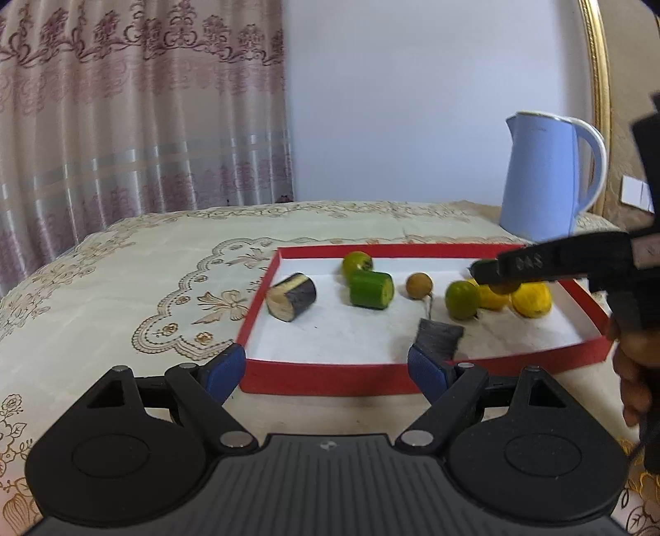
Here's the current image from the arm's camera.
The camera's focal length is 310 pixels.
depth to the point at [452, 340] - 7.6 in
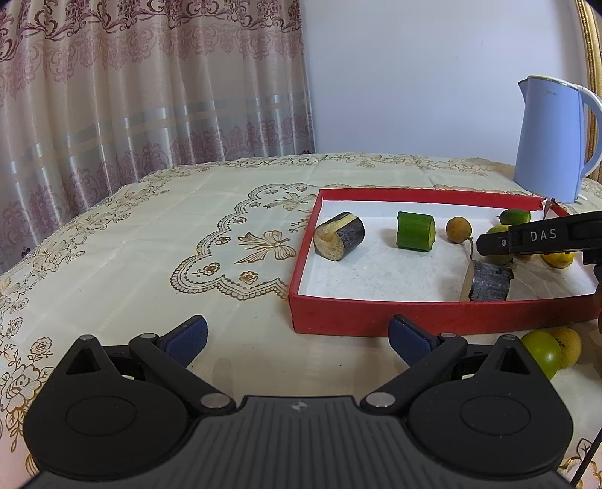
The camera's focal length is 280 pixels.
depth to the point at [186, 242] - 12.2 in
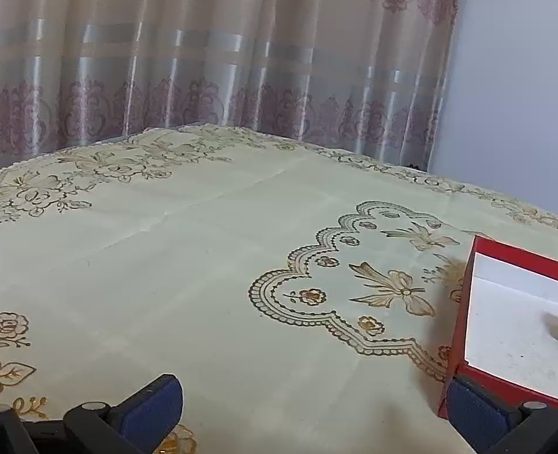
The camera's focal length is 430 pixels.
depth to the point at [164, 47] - 33.2 in
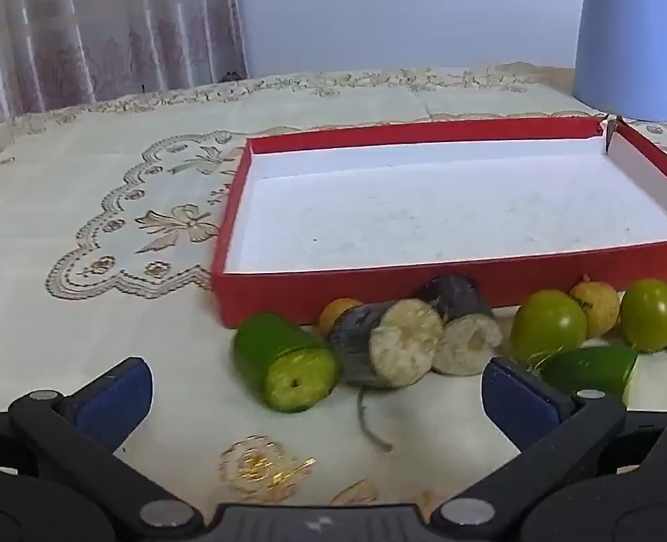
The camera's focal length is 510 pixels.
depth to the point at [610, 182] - 13.9 in
